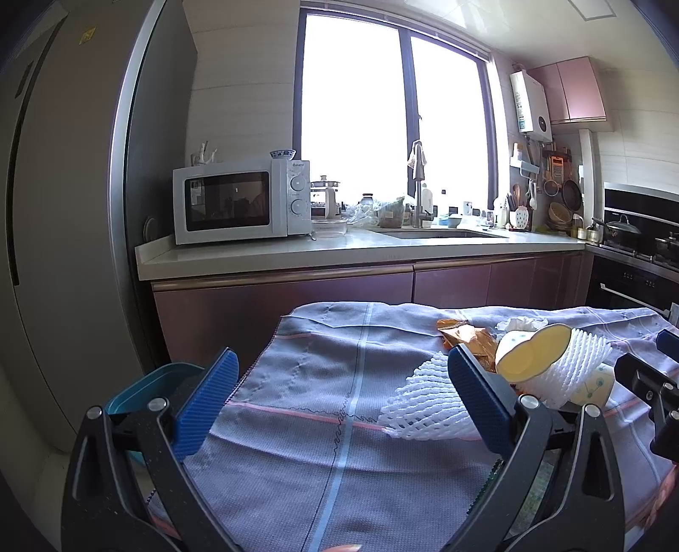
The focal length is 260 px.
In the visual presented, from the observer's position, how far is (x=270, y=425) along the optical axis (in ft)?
0.690

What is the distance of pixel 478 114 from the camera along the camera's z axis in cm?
148.2

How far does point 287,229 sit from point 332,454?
2.350 feet

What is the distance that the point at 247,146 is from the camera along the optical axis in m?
1.027

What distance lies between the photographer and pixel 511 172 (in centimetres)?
147.7

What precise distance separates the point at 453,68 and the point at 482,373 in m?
2.118

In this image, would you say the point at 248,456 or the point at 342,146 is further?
the point at 342,146

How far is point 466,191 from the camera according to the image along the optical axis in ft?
5.245

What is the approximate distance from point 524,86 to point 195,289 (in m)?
2.342

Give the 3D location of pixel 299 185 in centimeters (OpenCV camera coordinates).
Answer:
(-13.7, -28.3, 79.8)

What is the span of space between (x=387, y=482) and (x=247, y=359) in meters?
0.590

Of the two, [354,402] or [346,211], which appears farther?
[346,211]

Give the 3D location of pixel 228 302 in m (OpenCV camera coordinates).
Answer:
(-0.286, 0.070, 0.608)

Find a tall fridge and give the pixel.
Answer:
(64, 212)

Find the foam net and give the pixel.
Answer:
(425, 408)

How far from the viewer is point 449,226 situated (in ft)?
4.476

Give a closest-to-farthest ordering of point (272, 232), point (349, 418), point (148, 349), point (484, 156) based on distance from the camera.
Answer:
1. point (349, 418)
2. point (148, 349)
3. point (272, 232)
4. point (484, 156)

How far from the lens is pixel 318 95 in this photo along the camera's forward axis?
1.176 metres

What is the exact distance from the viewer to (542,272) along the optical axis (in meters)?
0.990

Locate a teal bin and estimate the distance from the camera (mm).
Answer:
(144,391), 306 mm
